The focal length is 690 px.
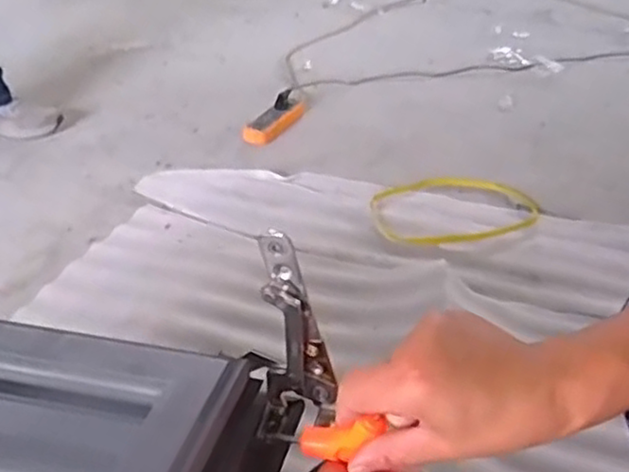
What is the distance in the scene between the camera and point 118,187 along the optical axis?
1479 mm

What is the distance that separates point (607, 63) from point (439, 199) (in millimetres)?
923

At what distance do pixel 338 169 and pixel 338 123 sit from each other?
4.42 inches

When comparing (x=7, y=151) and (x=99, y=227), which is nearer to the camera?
(x=99, y=227)

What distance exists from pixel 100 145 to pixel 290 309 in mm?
1392

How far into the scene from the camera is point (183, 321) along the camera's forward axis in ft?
3.643

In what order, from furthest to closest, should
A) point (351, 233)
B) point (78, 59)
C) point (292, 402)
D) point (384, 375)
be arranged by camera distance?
point (78, 59) → point (351, 233) → point (292, 402) → point (384, 375)

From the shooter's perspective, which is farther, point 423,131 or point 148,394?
point 423,131

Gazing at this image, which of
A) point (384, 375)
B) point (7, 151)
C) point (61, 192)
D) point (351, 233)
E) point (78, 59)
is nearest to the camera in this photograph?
point (384, 375)

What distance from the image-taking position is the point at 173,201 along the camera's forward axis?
1.418 m

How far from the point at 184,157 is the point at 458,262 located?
2.312 ft

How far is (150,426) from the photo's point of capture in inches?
15.17

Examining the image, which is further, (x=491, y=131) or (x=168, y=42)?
(x=168, y=42)

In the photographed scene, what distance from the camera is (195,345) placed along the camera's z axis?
1076mm

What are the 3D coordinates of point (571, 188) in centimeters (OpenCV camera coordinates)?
(54.5, -10.0, 142.7)

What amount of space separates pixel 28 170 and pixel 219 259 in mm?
600

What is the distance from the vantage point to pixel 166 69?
1990mm

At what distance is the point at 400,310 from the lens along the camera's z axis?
1074mm

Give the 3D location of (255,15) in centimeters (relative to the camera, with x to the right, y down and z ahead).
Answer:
(-19.6, -74.7, 238.1)

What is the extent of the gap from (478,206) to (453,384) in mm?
1028

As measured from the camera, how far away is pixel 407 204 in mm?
1338

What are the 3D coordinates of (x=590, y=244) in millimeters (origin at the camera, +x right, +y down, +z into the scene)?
(504, 16, 1227)

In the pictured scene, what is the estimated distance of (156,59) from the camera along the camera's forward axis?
6.699ft
